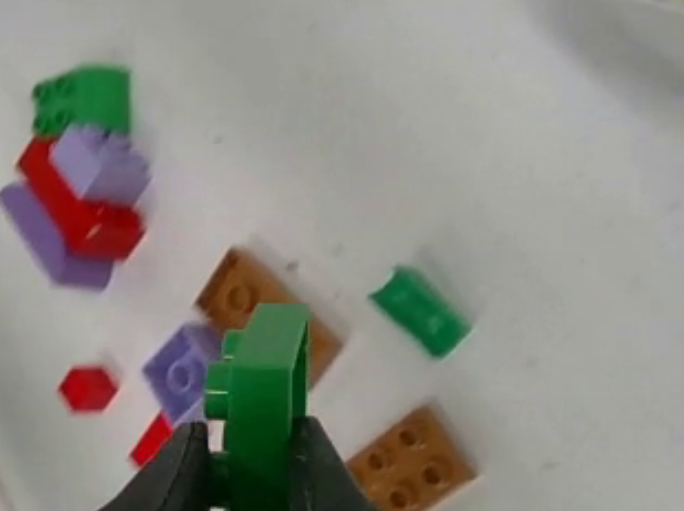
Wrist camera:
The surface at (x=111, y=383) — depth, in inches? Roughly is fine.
Looks like 16in.
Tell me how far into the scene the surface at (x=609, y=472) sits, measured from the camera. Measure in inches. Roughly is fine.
11in.
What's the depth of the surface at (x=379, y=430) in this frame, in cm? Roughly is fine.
Maybe 33cm.
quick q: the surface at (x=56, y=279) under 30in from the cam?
Yes.
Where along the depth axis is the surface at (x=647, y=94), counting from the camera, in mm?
Roughly 295mm.
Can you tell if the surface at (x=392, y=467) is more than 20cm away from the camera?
Yes.
